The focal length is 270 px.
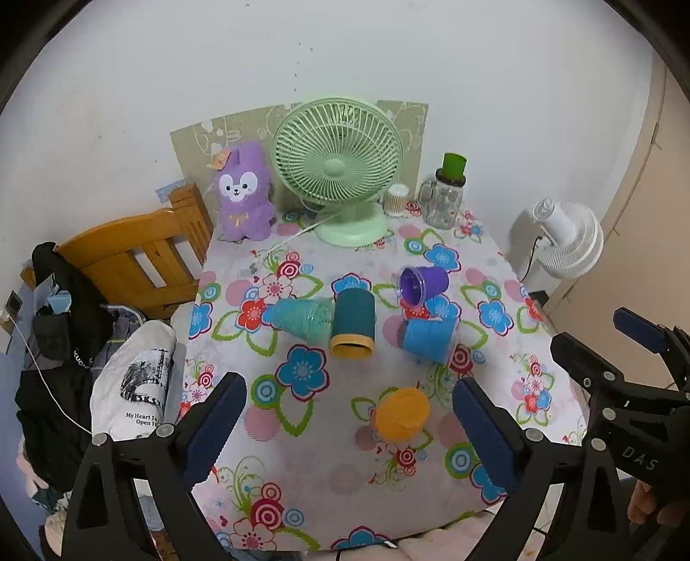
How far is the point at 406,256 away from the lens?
559 millimetres

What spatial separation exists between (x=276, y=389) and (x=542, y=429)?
1.509 feet

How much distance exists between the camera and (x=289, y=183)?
44.2 centimetres

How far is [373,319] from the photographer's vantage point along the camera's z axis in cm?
42.5

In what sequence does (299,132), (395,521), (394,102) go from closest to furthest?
(395,521) → (299,132) → (394,102)

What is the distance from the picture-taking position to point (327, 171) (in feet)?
1.261

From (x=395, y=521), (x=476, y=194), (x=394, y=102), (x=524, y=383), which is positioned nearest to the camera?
(x=395, y=521)

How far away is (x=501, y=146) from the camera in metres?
0.574

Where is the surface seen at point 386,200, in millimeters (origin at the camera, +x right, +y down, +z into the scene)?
(99, -251, 629)

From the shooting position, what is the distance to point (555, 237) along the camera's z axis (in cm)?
64.9

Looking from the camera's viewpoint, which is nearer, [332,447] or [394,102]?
[332,447]

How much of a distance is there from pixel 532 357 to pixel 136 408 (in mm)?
816

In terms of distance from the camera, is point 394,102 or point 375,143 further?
point 394,102

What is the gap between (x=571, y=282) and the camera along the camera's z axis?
3.517 ft

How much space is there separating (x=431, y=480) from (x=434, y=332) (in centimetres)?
22.4

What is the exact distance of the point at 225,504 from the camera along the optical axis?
0.271m

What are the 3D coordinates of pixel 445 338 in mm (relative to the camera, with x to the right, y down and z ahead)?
(144, 55, 367)

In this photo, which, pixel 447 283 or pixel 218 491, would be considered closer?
pixel 218 491

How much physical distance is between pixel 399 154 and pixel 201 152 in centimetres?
44.8

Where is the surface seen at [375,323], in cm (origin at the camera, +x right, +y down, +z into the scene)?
(4.9, 4.0, 46.0)

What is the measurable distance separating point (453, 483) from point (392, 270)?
0.409 m

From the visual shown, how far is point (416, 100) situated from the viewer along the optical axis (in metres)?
0.469

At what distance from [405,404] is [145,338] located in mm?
670
